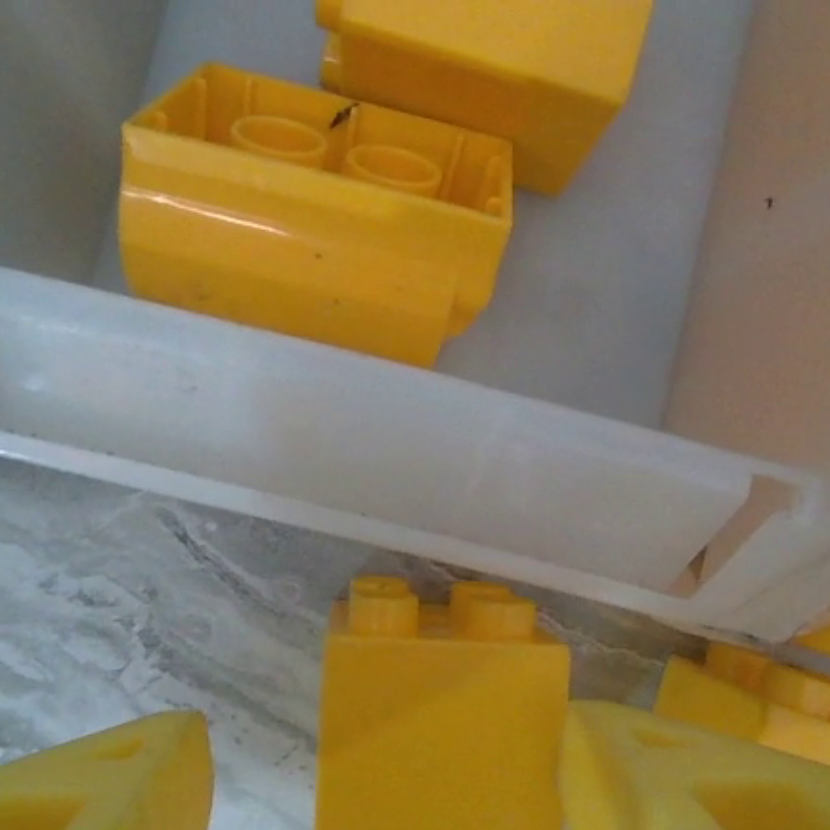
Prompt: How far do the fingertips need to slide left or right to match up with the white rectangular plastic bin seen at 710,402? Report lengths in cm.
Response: Right 4.9 cm.

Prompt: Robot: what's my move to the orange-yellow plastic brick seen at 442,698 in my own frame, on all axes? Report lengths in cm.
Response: Right 0.7 cm, up 0.4 cm, forward 0.3 cm.

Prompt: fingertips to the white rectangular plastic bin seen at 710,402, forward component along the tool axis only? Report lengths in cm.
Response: 3.6 cm.

